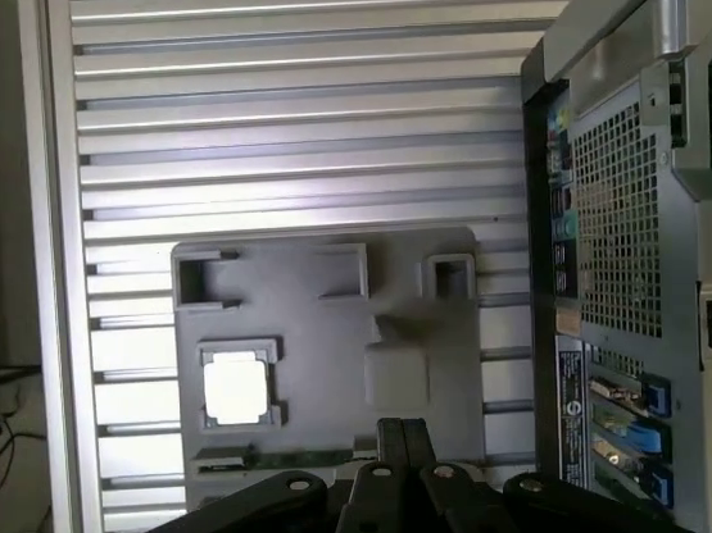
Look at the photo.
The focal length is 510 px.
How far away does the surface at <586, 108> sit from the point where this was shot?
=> 28.4 cm
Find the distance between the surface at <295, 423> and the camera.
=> 35.7 cm
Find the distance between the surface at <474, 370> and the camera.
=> 35.9 cm
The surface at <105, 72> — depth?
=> 37.0 cm
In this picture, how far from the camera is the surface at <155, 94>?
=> 36.8 cm
